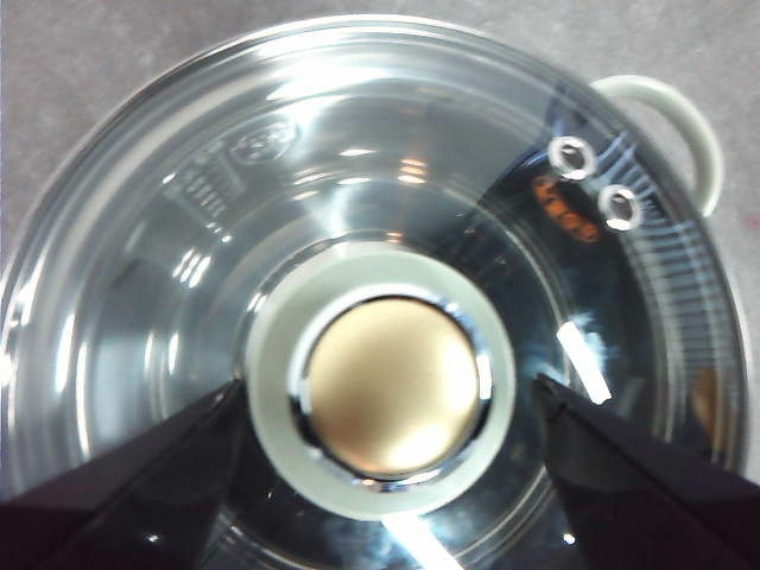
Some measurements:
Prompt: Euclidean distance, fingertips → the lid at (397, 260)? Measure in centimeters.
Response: 3.5cm

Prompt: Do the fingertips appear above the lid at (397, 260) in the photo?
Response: no

